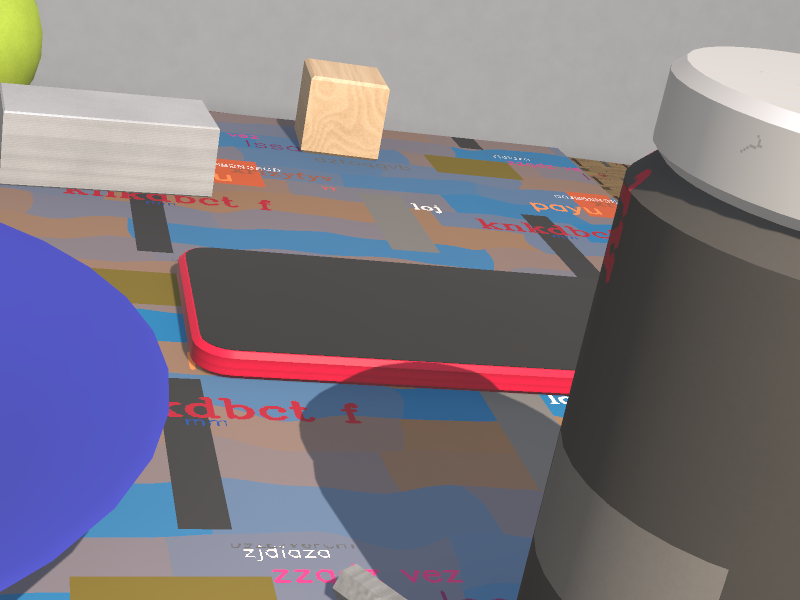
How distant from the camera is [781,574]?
0.182 meters

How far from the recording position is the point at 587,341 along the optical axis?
0.675 feet

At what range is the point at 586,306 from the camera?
41.3 centimetres

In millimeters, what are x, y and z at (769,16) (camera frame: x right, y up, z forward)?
(1182, 907, 4076)

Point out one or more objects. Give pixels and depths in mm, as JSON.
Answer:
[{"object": "phone", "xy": [381, 322], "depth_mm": 372}]

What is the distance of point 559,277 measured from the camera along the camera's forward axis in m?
0.433

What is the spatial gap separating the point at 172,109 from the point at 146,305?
0.398ft

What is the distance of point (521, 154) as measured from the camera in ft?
1.976

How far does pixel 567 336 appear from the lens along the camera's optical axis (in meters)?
0.387

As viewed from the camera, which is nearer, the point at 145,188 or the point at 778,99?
the point at 778,99

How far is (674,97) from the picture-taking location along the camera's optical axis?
187 mm

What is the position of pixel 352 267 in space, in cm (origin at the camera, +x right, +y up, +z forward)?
(-1.5, 1.0, 40.8)

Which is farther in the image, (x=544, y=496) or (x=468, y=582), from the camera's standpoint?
(x=468, y=582)

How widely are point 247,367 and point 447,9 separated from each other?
12.091 ft

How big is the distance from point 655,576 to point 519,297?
8.77 inches

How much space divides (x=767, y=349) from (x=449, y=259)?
284mm

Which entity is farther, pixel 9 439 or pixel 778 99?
pixel 9 439

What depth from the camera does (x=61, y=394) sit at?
0.947ft
